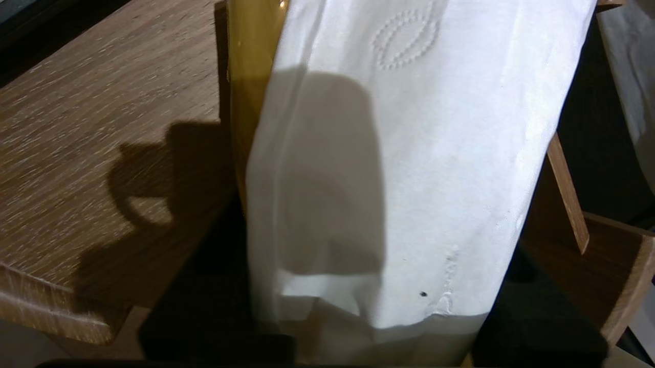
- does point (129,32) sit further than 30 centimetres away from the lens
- No
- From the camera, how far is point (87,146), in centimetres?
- ~15.5 centimetres
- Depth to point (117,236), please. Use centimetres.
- ~16.4 centimetres
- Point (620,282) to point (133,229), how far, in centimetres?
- ~31.8 centimetres
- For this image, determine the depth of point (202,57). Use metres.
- ~0.159 metres
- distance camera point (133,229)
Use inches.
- ~6.5 inches
